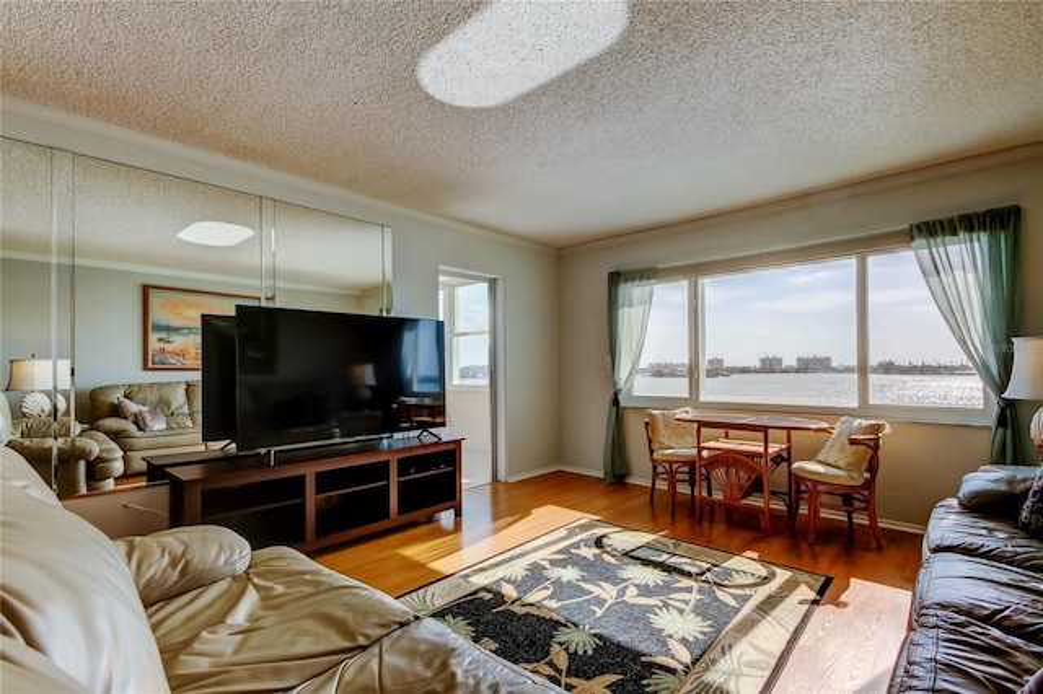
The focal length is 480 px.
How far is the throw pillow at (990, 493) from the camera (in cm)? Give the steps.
Opposite edges: (956, 493), (1028, 493)
Physical span ≈ 33.1 cm
Span in the image = 1028 - 956 = 72 px
Distance = focal length × physical span / span in the image = 480 × 33.1 / 72 = 220.7 cm
